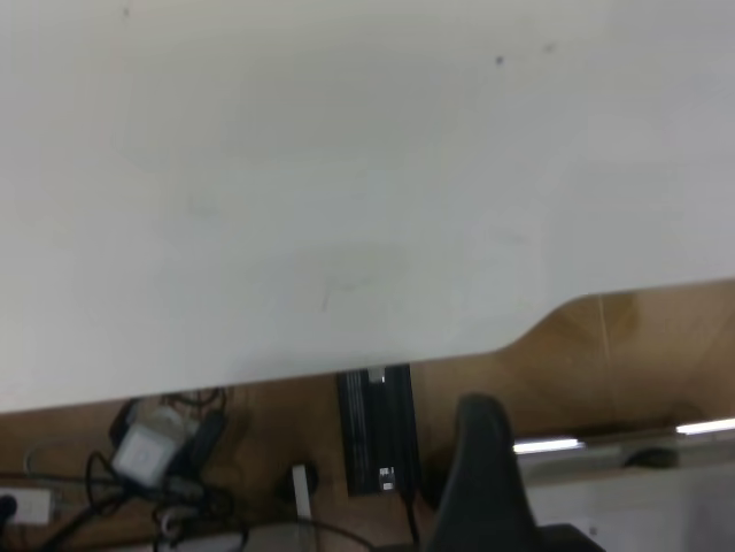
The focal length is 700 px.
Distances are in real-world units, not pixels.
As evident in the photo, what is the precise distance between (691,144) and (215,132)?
0.869 ft

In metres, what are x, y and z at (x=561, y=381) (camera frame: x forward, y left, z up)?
(1.131, -0.297, -0.155)

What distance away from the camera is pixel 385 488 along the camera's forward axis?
3.470 feet

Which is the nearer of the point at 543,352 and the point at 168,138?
the point at 168,138

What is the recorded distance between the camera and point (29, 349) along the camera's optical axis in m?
0.38

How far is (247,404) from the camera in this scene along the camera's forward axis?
1072 millimetres

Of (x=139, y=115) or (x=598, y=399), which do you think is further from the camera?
(x=598, y=399)

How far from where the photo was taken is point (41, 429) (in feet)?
3.46

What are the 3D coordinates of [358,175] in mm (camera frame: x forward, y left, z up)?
(392, 9, 61)

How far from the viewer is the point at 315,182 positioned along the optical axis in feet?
1.28

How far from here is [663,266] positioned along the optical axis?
0.39 meters

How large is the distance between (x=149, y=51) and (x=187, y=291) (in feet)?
0.45

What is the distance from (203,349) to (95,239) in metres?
0.08

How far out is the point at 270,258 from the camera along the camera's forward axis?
389 millimetres

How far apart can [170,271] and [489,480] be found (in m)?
0.32

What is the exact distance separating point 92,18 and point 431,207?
0.21 meters

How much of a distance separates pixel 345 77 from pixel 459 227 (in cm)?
10.6

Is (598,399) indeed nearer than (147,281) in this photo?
No

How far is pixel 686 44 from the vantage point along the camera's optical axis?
39.8 centimetres

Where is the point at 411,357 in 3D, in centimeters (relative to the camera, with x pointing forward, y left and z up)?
(38.8, -2.0, -4.0)

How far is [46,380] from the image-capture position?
0.38 metres
